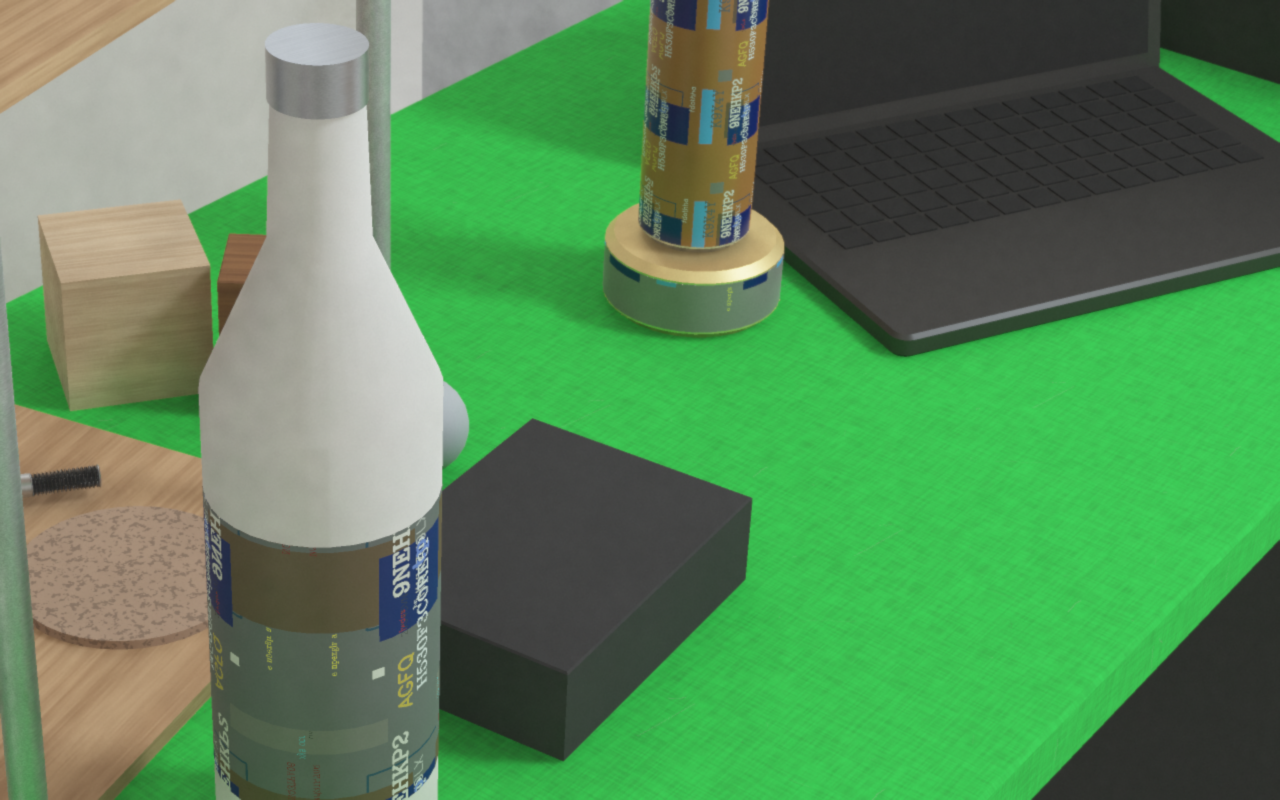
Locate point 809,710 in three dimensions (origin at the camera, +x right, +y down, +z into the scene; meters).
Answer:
(0.064, 0.117, 0.996)

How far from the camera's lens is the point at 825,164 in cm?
136.5

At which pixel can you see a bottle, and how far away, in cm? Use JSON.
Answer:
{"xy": [322, 472], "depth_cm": 79.5}

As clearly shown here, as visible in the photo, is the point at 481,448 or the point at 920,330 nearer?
the point at 481,448

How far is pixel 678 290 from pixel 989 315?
0.489ft

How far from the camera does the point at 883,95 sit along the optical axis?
141.4 cm

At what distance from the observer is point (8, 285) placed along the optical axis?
171.2 centimetres

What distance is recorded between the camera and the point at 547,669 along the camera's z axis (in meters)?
0.945

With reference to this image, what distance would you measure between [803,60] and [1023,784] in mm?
514

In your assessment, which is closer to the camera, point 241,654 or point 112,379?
point 241,654

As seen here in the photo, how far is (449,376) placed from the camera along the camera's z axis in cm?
119.0

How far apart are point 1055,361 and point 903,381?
77 mm

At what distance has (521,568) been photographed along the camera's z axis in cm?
99.4

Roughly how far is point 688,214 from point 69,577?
346 mm

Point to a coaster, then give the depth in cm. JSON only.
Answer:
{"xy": [120, 578], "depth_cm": 102.6}

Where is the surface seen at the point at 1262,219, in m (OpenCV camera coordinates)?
(0.317, -0.092, 1.339)

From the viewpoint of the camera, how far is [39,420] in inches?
44.40

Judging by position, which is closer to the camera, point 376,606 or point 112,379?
point 376,606

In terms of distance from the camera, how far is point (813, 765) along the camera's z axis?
3.176 feet
